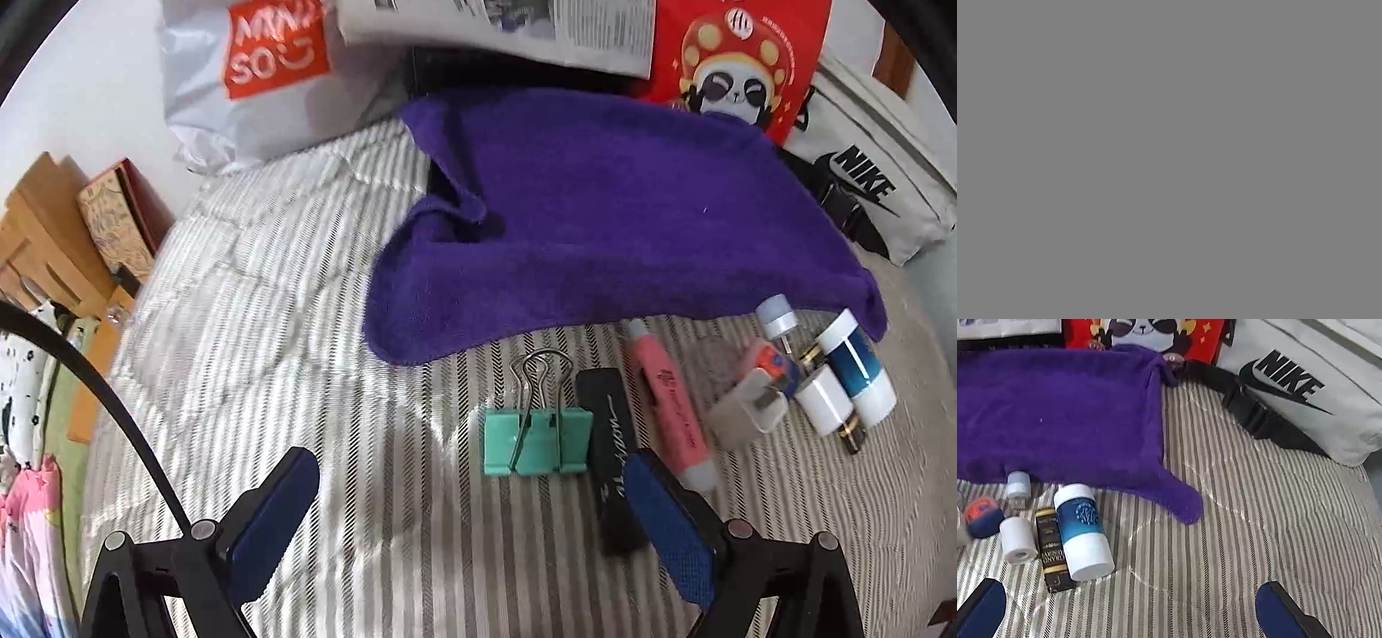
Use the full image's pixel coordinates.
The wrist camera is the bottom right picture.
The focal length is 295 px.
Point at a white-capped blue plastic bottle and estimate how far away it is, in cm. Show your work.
Position in the image: (1082, 530)
Opposite edges: (1069, 484), (1094, 579)
Size in the image = √((1094 - 1069)² + (579 - 484)²) = 98 px
Real size ≈ 8.1 cm
Distance = focal length · real size / size in the image = 295 · 8.1 / 98 = 24.4 cm
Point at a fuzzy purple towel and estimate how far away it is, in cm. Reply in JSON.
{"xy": [1039, 416], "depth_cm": 33.5}
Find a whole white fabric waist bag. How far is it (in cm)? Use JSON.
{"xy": [1330, 383], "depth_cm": 27.8}
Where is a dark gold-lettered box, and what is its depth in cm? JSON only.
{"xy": [1053, 555], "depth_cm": 23.5}
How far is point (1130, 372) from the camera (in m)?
0.38
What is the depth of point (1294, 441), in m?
0.34
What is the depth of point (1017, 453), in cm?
25.9
